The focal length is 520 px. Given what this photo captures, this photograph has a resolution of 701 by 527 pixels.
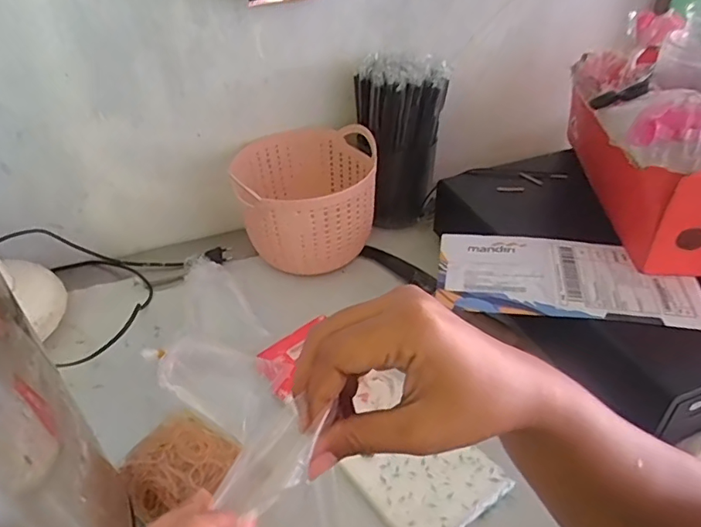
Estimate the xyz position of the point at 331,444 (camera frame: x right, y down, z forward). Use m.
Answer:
(-0.009, 0.086, 0.248)

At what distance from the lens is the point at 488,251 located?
553 mm

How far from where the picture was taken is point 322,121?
0.699m

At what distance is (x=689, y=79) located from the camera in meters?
0.573

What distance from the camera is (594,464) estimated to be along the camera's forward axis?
0.282 meters

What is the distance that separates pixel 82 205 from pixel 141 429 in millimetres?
316

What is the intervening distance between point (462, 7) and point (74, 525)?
2.297 ft

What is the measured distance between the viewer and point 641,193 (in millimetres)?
485

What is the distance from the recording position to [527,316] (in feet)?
1.586

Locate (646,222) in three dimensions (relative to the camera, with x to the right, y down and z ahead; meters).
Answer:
(0.277, -0.039, 0.501)

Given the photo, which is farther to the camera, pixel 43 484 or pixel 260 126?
pixel 260 126

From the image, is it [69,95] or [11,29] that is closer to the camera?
[11,29]

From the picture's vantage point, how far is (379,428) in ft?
0.799

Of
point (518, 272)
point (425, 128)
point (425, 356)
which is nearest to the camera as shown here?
point (425, 356)

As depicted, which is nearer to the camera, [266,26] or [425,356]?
[425,356]

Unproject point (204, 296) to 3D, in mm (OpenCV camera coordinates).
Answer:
(-171, 38, 599)

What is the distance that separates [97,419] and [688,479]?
0.492 metres

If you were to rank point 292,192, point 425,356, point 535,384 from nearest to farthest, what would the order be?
point 425,356, point 535,384, point 292,192

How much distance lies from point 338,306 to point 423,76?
0.942ft

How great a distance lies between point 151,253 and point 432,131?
1.360 feet

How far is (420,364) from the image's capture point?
0.233m

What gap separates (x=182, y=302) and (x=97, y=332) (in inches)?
4.01

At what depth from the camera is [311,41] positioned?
630 mm
